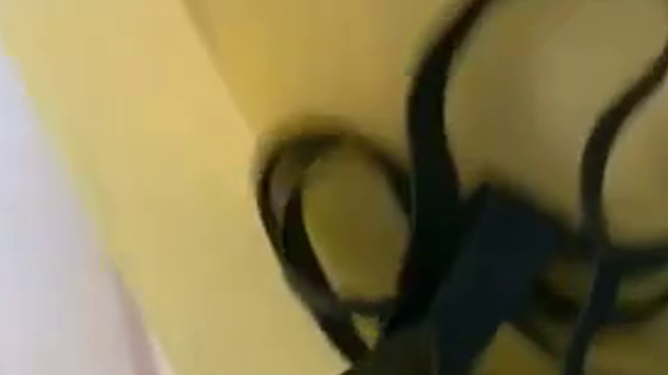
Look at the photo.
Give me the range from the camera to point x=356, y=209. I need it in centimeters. Its depth is about 21.5 centimeters.
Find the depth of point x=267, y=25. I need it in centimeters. Roughly 22.7 centimeters.
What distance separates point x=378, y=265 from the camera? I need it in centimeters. I'd estimate 21.2 centimeters.
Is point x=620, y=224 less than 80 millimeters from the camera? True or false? False.
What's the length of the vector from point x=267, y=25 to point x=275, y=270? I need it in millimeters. approx 67 millimeters
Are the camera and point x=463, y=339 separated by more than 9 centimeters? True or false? True.
